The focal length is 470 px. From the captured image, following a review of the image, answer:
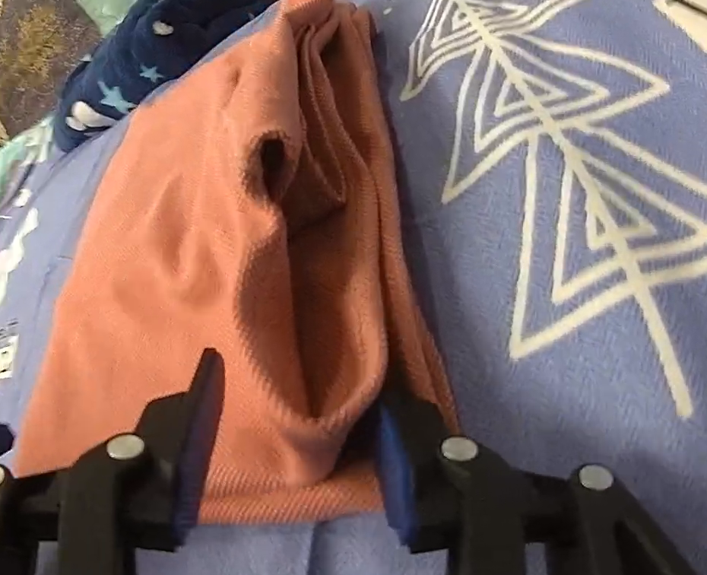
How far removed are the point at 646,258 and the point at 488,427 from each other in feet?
0.196

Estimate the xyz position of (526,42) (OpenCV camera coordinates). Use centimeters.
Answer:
(7.2, -9.3, 15.7)

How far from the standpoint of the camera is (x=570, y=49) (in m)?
0.144

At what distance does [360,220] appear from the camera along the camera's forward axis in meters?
0.147

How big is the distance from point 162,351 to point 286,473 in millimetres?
65

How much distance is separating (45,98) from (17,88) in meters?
0.133

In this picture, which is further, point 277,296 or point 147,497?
point 277,296

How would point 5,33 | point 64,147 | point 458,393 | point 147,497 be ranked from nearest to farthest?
point 147,497, point 458,393, point 64,147, point 5,33

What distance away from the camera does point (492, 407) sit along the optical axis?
0.116 meters

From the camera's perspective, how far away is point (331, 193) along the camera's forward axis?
0.155 m

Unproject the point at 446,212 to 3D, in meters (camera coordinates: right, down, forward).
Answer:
(0.031, -0.024, 0.152)

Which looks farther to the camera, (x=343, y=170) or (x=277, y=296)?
(x=343, y=170)

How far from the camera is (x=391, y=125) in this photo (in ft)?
0.606

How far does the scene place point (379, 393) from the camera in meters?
0.106

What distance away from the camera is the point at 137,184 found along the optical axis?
0.230m

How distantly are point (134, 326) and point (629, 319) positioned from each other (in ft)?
0.532

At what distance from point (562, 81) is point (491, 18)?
2.12 inches

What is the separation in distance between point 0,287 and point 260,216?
17.15 inches

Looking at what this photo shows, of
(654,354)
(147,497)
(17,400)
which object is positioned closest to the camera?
(147,497)

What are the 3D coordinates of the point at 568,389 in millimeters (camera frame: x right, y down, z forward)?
(54, 26, 106)

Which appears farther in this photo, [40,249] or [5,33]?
[5,33]

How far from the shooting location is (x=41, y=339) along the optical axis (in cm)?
26.6

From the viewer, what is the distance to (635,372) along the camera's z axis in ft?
0.317
